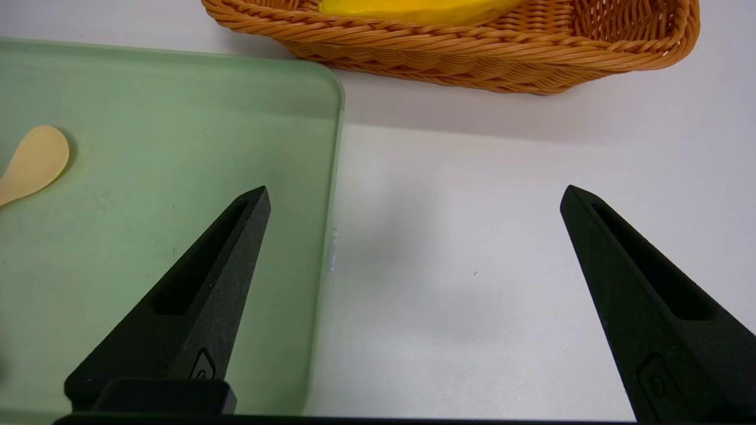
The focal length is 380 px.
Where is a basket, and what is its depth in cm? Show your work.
Pixel: (472, 54)
Edge pixels: (285, 47), (694, 47)
Apparent size = 694 - 285 = 409 px
Actual size ~ 25.5 cm
Distance = focal length * actual size / apparent size = 380 * 25.5 / 409 = 23.7 cm
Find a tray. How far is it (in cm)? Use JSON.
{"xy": [148, 118], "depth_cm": 29.2}
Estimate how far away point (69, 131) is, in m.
0.288
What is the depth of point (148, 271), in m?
0.263
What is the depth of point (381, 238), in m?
0.274
